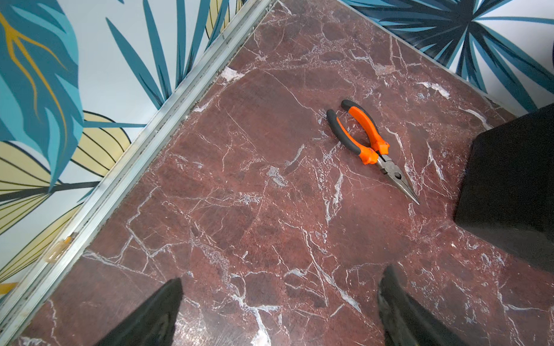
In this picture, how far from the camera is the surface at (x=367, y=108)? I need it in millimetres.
301 millimeters

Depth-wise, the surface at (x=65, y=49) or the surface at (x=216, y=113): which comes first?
the surface at (x=65, y=49)

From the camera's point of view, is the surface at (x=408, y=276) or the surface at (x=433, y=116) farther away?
the surface at (x=433, y=116)

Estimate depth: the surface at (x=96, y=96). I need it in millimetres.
225 millimeters

